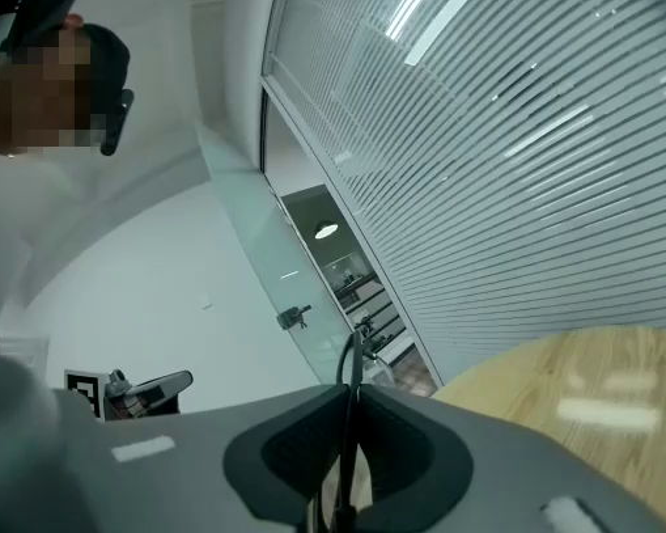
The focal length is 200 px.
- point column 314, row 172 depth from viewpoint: 84.7 inches
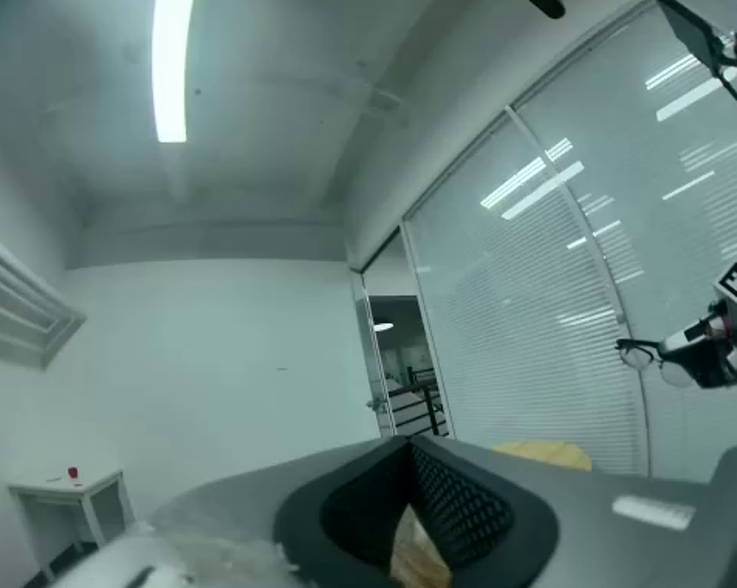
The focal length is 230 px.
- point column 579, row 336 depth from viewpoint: 28.7 inches
